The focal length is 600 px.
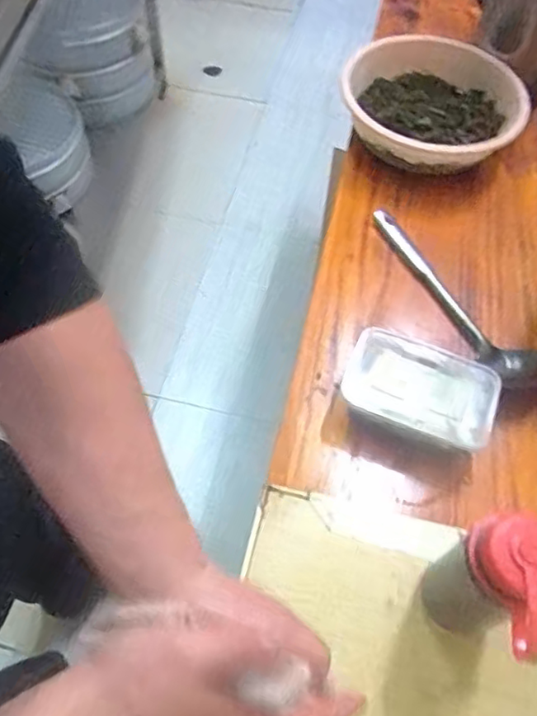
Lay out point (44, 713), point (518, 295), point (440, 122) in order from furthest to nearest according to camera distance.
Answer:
point (440, 122)
point (518, 295)
point (44, 713)

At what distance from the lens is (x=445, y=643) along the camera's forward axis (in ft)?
1.763

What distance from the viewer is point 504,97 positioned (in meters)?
0.973

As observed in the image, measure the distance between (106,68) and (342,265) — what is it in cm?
114.3

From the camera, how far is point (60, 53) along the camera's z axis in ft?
5.264

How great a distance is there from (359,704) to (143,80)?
1.710m

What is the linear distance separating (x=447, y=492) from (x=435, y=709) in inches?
9.16

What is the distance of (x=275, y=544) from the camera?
0.573 metres

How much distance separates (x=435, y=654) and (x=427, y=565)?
0.238 ft

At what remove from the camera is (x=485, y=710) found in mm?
513

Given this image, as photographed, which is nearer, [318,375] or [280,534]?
[280,534]

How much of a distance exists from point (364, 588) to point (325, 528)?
6.2 centimetres

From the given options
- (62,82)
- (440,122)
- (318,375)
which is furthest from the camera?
(62,82)

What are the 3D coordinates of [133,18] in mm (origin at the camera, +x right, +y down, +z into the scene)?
(-370, -928, 1618)

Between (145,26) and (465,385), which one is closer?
(465,385)

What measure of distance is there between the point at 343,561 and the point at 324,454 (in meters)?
0.160

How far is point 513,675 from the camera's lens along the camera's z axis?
20.83 inches

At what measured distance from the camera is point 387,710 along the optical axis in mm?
513

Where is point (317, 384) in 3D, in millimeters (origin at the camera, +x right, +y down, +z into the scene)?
(61, 33, 748)

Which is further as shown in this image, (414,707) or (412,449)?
(412,449)

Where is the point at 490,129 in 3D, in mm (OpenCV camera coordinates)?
(362, -374, 974)

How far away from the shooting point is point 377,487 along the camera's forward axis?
26.93 inches

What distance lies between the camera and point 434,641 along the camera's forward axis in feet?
1.765
